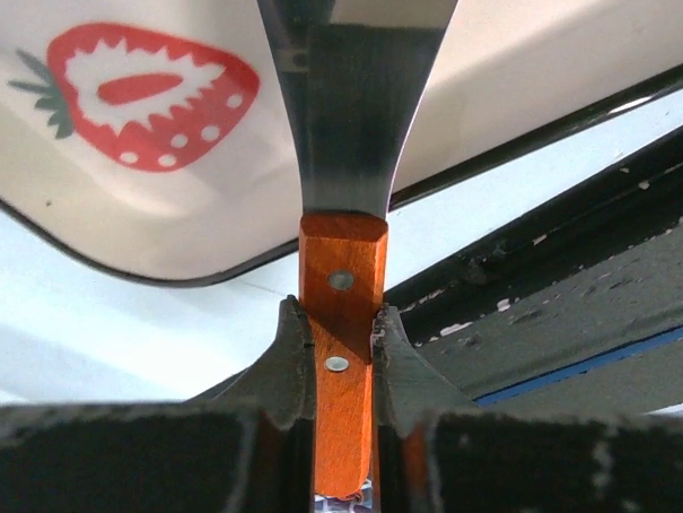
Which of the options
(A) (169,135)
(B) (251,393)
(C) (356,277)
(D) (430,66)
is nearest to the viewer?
(B) (251,393)

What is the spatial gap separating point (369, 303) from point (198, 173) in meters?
0.07

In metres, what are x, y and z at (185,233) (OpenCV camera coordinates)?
(-0.056, -0.008, 0.178)

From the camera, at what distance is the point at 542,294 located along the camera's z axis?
188 millimetres

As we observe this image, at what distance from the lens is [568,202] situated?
16.8 cm

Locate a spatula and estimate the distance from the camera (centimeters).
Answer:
(340,277), 12.7 centimeters

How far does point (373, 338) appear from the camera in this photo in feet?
0.36

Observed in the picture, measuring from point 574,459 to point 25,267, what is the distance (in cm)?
23.3

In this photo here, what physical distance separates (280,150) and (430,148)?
4.6cm

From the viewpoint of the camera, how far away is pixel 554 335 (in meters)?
0.21

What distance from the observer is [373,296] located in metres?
0.13

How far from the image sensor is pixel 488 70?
4.93 inches

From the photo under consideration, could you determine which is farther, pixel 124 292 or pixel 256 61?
pixel 124 292

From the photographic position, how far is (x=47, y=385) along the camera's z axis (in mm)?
294

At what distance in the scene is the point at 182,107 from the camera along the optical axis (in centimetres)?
14.2

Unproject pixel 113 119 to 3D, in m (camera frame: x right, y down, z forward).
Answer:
(-0.068, -0.041, 0.147)

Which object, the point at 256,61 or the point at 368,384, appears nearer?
the point at 368,384

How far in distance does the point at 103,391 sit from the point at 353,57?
0.27m
